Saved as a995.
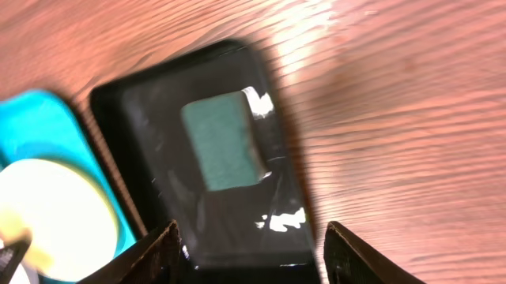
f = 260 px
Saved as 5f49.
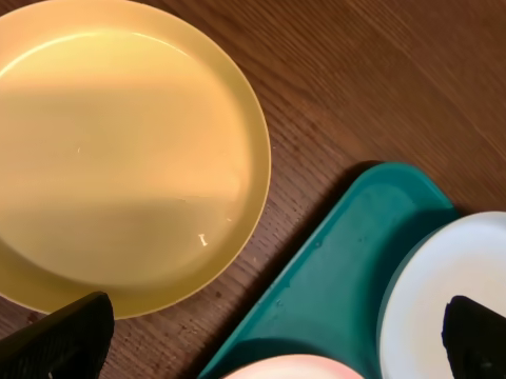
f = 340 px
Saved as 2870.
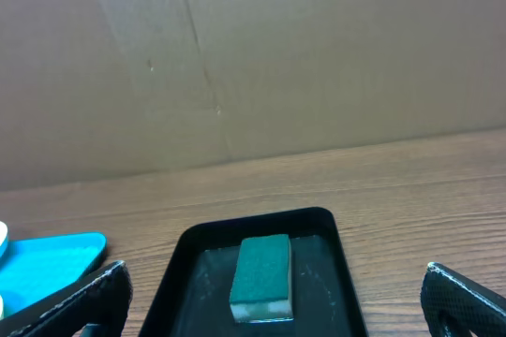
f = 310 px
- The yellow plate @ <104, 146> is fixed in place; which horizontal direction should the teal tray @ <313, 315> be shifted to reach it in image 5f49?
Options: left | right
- left
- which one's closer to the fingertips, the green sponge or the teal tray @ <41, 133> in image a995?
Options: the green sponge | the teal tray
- the green sponge
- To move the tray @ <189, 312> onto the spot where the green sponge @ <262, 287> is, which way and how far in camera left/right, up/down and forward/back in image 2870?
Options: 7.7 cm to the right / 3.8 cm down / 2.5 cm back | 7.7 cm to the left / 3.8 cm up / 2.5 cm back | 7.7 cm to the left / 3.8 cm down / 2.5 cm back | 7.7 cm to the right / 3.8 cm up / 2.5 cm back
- 7.7 cm to the right / 3.8 cm up / 2.5 cm back
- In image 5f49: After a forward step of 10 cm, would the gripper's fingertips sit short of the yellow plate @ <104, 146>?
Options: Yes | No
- Yes
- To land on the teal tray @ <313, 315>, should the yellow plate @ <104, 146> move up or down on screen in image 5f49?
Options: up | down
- down
